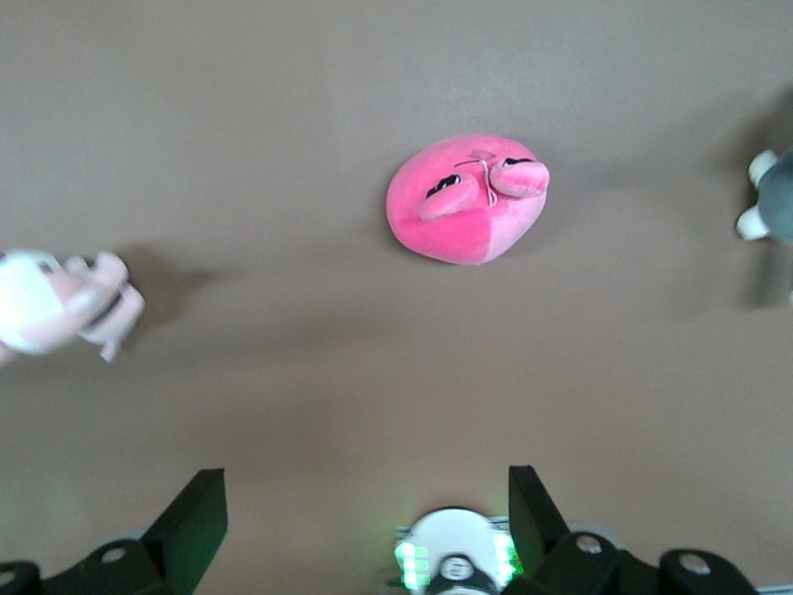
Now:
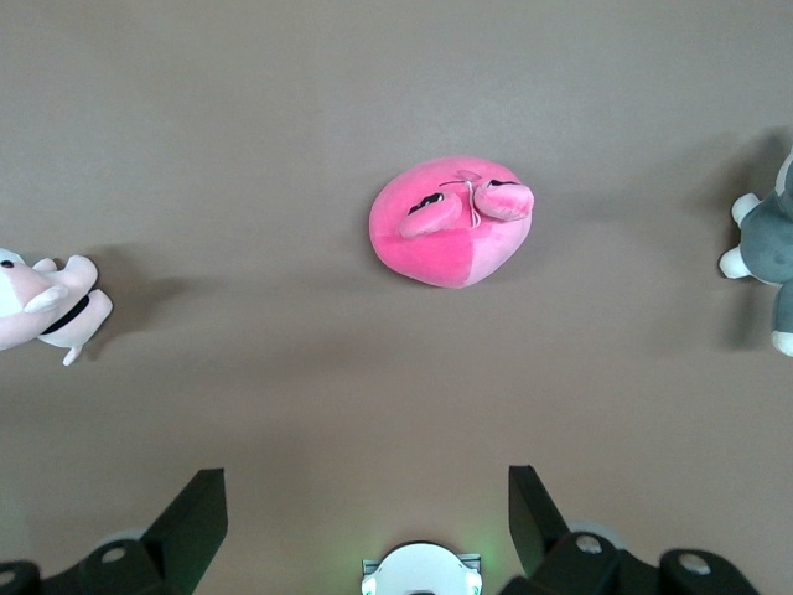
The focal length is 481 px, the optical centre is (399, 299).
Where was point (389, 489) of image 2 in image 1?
[418, 459]
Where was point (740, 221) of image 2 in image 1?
[757, 181]
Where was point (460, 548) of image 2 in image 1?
[490, 511]
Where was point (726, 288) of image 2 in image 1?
[744, 249]
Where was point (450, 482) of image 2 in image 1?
[476, 450]
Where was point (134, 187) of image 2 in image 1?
[155, 183]
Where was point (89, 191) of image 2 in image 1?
[112, 190]
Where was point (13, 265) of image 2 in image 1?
[51, 270]
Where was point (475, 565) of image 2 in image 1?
[503, 526]
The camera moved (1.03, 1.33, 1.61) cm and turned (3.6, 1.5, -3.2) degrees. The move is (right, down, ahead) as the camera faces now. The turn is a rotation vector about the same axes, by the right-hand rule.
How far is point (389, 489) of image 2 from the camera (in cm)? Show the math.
Match in image 1: (418, 459)
Lens distortion: small
Without the rotation = (418, 459) rotated by (-3.6, -1.5, 3.2) degrees = (396, 494)
Parallax in x = 396 - 389 = 7 px, too small to triangulate
Depth by eye ≈ 72.9 cm
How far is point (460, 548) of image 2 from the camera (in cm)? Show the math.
Match in image 1: (490, 511)
Lens distortion: small
Without the rotation = (490, 511) rotated by (-3.6, -1.5, 3.2) degrees = (466, 552)
Parallax in x = 466 - 460 = 6 px, too small to triangulate
Depth by eye ≈ 75.4 cm
